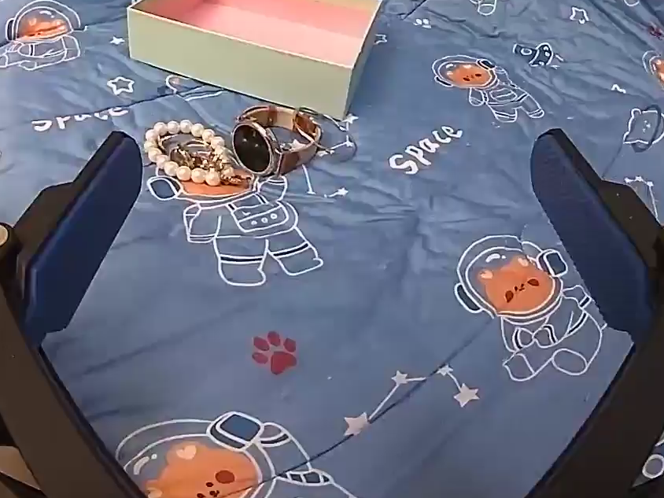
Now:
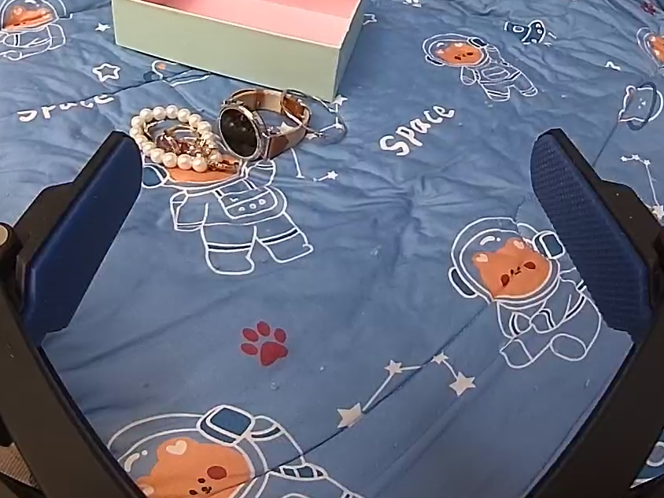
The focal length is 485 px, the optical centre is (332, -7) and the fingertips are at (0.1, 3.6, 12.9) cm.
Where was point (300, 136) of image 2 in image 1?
[311, 153]
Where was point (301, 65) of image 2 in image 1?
[313, 83]
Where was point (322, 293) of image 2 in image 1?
[331, 305]
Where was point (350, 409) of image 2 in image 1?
[357, 417]
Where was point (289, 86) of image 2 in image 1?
[301, 103]
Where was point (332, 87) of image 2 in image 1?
[343, 106]
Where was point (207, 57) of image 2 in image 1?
[220, 73]
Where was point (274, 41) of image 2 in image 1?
[286, 59]
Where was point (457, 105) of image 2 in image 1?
[465, 125]
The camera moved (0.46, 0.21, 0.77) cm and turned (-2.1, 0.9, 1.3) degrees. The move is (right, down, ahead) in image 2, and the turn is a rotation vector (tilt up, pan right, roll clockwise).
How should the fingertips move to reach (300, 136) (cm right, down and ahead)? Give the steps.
In image 1: (311, 153)
Lens distortion: small
Corrected for the turn = (311, 153) rotated by (2.1, -0.9, -1.3) degrees = (307, 134)
Parallax in x = 307 - 300 = 7 px, too small to triangulate
Depth: about 32.1 cm
Right of the camera: about -2.2 cm
Down from the camera: about 9.8 cm
Offset = (right, down, depth) - fingertips = (-2.2, 9.8, 32.1) - (0.1, 3.6, 12.9) = (-2.3, 6.2, 19.2) cm
Is that point where the fingertips would close? no
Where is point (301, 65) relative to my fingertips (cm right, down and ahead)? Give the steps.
In image 1: (313, 83)
Lens distortion: small
Corrected for the turn = (313, 83) rotated by (2.1, -0.9, -1.3) degrees = (307, 65)
Parallax in x = 307 - 301 = 6 px, too small to triangulate
Depth: about 36.1 cm
Right of the camera = (x - centre x) * depth / focal length = (301 - 332) * 36.1 / 485 = -2.3 cm
Down from the camera = (y - centre y) * depth / focal length = (65 - (-7)) * 36.1 / 485 = 5.4 cm
Offset = (right, down, depth) - fingertips = (-2.3, 5.4, 36.1) - (0.1, 3.6, 12.9) = (-2.4, 1.8, 23.2) cm
Is that point where the fingertips would close? no
